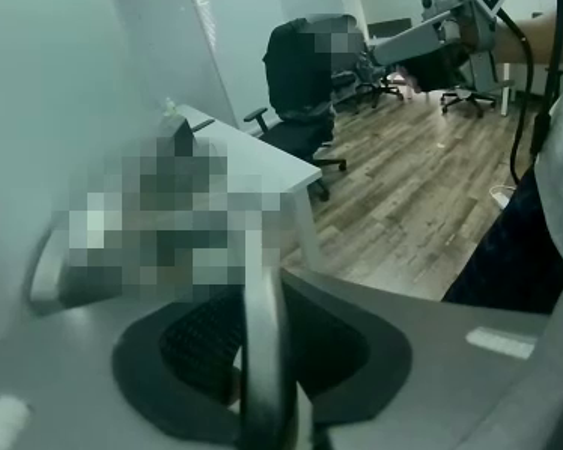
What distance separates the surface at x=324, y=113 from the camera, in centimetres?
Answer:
133.9
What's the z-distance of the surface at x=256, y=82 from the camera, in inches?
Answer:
95.3
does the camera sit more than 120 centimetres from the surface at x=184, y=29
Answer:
Yes.
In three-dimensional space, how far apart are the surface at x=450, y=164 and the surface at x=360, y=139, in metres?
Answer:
0.852
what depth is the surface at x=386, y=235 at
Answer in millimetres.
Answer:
1267
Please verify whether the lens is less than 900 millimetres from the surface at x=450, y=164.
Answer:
No.
